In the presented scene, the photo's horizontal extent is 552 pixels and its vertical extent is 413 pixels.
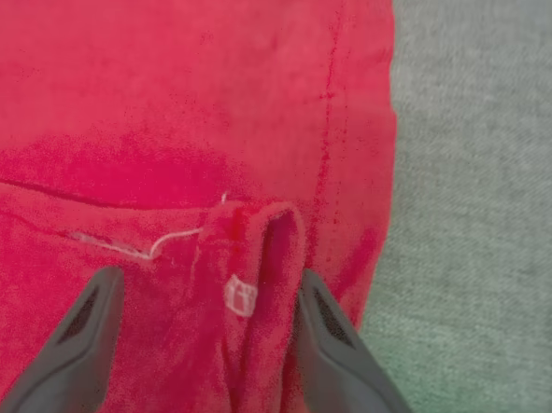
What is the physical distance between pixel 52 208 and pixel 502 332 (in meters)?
0.12

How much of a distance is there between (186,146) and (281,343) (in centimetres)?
5.7

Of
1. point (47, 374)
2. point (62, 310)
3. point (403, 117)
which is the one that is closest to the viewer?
point (47, 374)

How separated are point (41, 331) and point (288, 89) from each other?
3.67 inches

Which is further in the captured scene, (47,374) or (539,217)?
(539,217)

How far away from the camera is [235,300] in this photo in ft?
0.34

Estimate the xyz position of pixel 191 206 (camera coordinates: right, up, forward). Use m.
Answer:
(-0.022, 0.000, 0.120)

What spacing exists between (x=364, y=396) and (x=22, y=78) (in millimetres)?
131

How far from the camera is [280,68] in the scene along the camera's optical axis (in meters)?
0.14

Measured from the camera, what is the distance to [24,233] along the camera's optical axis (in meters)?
0.12

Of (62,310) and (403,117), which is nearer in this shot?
(62,310)

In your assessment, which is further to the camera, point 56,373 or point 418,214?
point 418,214

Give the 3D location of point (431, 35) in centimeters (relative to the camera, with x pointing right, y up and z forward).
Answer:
(4.9, 5.5, 15.7)

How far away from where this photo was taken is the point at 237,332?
10.2 centimetres

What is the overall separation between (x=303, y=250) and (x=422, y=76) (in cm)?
7.6

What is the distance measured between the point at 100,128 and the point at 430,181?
94mm

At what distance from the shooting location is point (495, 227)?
13.3 cm

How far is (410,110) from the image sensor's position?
0.477 feet

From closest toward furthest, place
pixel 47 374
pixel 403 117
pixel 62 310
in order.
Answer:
pixel 47 374
pixel 62 310
pixel 403 117

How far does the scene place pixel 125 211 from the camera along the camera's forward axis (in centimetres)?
11.7

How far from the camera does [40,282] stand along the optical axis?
0.366ft

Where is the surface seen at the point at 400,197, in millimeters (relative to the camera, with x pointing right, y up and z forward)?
(33, 2, 133)

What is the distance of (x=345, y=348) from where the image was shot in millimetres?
88
